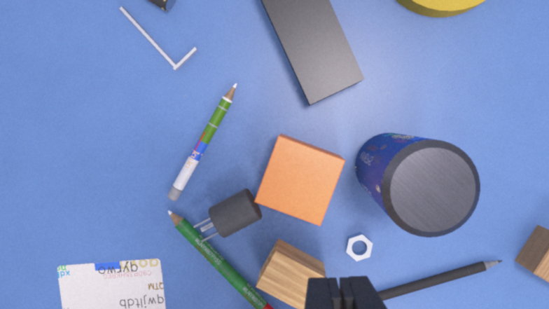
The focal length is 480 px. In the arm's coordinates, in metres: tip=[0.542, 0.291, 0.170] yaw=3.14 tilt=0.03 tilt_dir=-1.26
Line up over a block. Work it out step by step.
Block: at (300, 179)
Spot straight below the gripper: (315, 192)
Gap right in the picture ≈ -0.011 m
Gap up in the picture ≈ 0.010 m
Picture right, in the arm's axes = (cos(yaw), sin(yaw)) = (cos(3.14), sin(3.14)) = (-1.000, 0.002)
Picture up, in the arm's axes = (-sin(yaw), cos(yaw)) = (-0.002, -1.000)
Move = gap right × picture right + gap up × picture up = -0.011 × (-1.000, 0.002) + 0.010 × (-0.002, -1.000) = (0.011, -0.010) m
New position = tip + move = (0.542, 0.291) + (0.011, -0.010) = (0.553, 0.281) m
Length of the move = √(0.011² + (-0.010)²) = 0.015 m
Already lined up (within 0.02 m)? 0.015 < 0.02, so yes
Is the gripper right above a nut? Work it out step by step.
Nut: at (363, 253)
Spot straight below the gripper: (315, 192)
Gap right in the picture ≈ 0.038 m
Gap up in the picture ≈ -0.057 m
Picture right, in the arm's axes = (cos(yaw), sin(yaw)) = (cos(3.14), sin(3.14)) = (-1.000, 0.002)
Picture up, in the arm's axes = (-sin(yaw), cos(yaw)) = (-0.002, -1.000)
Move = gap right × picture right + gap up × picture up = 0.038 × (-1.000, 0.002) + (-0.057) × (-0.002, -1.000) = (-0.038, 0.057) m
New position = tip + move = (0.542, 0.291) + (-0.038, 0.057) = (0.504, 0.348) m
Length of the move = √((-0.038)² + 0.057²) = 0.069 m
Lined up (within 0.02 m)? 0.069 ≥ 0.02, so no
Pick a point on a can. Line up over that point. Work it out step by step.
Can: at (419, 182)
Spot straight below the gripper: (315, 192)
Gap right in the picture ≈ 0.053 m
Gap up in the picture ≈ 0.017 m
Picture right, in the arm's axes = (cos(yaw), sin(yaw)) = (cos(3.14), sin(3.14)) = (-1.000, 0.002)
Picture up, in the arm's axes = (-sin(yaw), cos(yaw)) = (-0.002, -1.000)
Move = gap right × picture right + gap up × picture up = 0.053 × (-1.000, 0.002) + 0.017 × (-0.002, -1.000) = (-0.053, -0.017) m
New position = tip + move = (0.542, 0.291) + (-0.053, -0.017) = (0.489, 0.274) m
Length of the move = √((-0.053)² + (-0.017)²) = 0.056 m
Already lined up (within 0.02 m)? 0.056 ≥ 0.02, so no
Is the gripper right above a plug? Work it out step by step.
Plug: at (232, 214)
Spot straight below the gripper: (315, 192)
Gap right in the picture ≈ -0.063 m
Gap up in the picture ≈ -0.018 m
Picture right, in the arm's axes = (cos(yaw), sin(yaw)) = (cos(3.14), sin(3.14)) = (-1.000, 0.002)
Picture up, in the arm's axes = (-sin(yaw), cos(yaw)) = (-0.002, -1.000)
Move = gap right × picture right + gap up × picture up = -0.063 × (-1.000, 0.002) + (-0.018) × (-0.002, -1.000) = (0.063, 0.018) m
New position = tip + move = (0.542, 0.291) + (0.063, 0.018) = (0.605, 0.309) m
Length of the move = √(0.063² + 0.018²) = 0.066 m
Lined up (within 0.02 m)? 0.066 ≥ 0.02, so no
